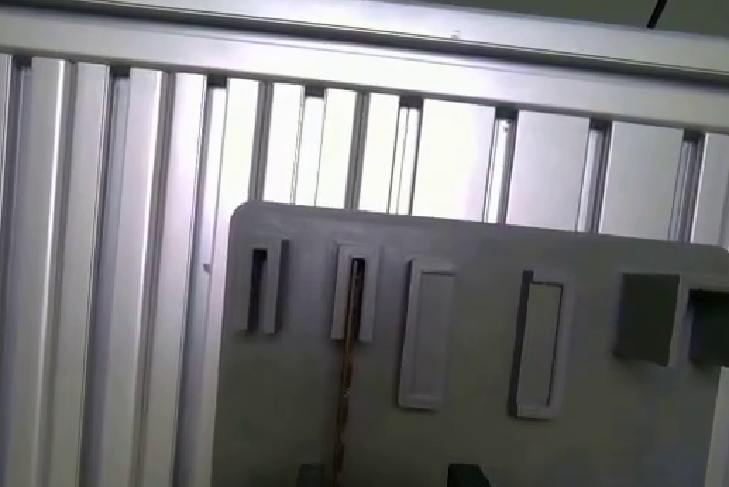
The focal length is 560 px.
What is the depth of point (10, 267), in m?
0.23
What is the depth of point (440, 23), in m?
0.22
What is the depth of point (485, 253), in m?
0.22
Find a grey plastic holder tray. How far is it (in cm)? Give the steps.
Location: (553, 359)
Edge pixels: (217, 406), (707, 451)
Apparent span = √((707 − 217)² + (451 − 406)²) = 492 px
Real span ≈ 20.5 cm
Distance from the camera = focal length × real span / apparent span = 560 × 20.5 / 492 = 23.3 cm
